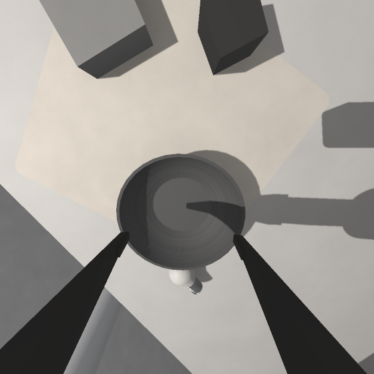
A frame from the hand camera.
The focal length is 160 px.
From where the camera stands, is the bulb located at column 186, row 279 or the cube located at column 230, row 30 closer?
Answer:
The cube, by the look of it.
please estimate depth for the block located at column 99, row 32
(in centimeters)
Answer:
Around 12.7 cm.
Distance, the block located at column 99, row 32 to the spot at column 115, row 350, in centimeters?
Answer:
I'd say 79.0 cm.
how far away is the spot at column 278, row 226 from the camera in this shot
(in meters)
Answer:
Maybe 0.211 m.
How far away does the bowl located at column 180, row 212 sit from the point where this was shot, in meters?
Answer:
Roughly 0.202 m.
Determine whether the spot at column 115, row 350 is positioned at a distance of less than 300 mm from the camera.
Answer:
No
